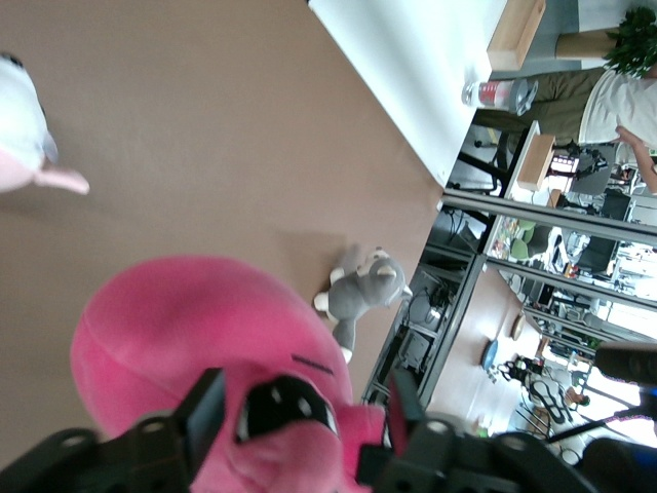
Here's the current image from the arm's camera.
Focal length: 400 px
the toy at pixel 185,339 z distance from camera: 18.2cm
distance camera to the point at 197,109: 57.5cm
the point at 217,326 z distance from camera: 19.0cm
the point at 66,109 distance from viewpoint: 45.3cm
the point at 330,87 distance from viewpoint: 76.8cm
